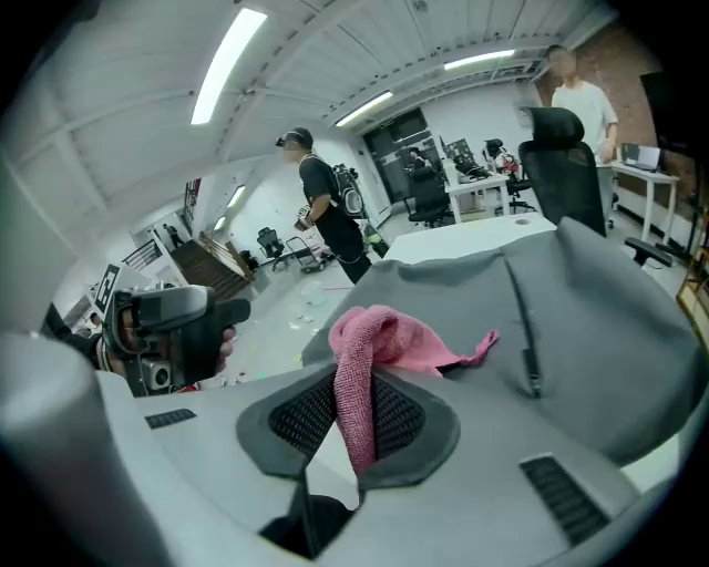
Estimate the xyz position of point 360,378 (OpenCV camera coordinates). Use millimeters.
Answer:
(6, 54, 84)

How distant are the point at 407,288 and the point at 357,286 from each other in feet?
0.286

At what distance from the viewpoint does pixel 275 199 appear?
382.4cm

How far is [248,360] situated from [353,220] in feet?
6.536

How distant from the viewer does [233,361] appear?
6.050 feet

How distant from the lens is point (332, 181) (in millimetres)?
1009

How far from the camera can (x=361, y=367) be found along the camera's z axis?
0.086 m

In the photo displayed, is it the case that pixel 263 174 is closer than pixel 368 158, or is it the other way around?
pixel 263 174

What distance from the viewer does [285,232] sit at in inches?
168.50

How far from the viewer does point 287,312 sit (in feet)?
7.918

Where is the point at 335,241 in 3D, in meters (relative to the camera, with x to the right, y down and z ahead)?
(-0.112, -0.275, 1.193)

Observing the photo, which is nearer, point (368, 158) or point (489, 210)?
point (489, 210)

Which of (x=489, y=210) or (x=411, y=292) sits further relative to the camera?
(x=489, y=210)

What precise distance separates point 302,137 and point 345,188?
528mm

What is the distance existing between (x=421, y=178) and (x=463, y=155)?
125.0 centimetres

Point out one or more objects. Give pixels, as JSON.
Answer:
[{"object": "backpack", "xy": [575, 322]}, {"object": "cloth", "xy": [377, 339]}]

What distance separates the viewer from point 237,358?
6.157 feet

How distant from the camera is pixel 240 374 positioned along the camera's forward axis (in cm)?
156.6
